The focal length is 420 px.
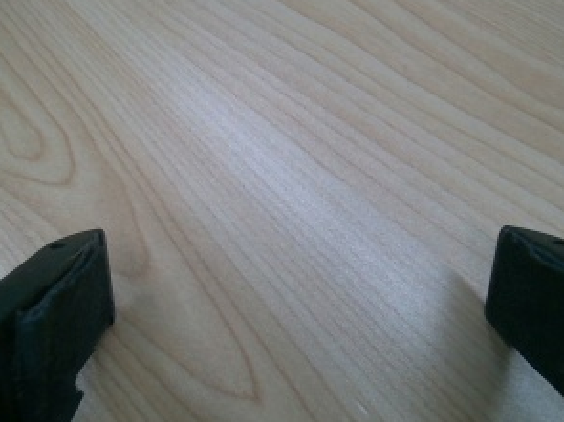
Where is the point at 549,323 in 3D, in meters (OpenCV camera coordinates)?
(0.045, 0.019, 0.072)

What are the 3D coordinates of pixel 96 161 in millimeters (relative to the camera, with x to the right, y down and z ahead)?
(-53, -14, 115)

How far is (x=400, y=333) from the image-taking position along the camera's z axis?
0.10m

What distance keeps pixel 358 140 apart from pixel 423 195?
0.02 meters

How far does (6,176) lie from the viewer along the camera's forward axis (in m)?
0.11

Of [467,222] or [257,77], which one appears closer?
[467,222]

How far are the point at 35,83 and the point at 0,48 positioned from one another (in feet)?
0.07

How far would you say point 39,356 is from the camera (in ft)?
0.19

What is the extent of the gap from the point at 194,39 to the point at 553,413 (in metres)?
0.14

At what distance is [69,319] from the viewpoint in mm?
65

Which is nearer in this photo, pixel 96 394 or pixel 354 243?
pixel 96 394

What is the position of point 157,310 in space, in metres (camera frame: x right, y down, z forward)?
(-0.029, 0.023, 0.096)

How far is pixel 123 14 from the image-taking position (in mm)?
146

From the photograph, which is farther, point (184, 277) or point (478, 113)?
point (478, 113)

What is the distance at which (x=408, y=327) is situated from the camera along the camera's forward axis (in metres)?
0.10

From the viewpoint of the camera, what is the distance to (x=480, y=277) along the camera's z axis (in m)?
0.10

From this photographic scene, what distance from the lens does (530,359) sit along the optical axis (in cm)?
7.6

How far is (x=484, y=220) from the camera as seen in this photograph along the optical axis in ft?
0.37

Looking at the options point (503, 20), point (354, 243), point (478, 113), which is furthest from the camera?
point (503, 20)

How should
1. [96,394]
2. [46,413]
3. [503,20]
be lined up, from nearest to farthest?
[46,413] → [96,394] → [503,20]

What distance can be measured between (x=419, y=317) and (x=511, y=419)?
1.05 inches

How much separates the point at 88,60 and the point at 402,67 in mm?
103
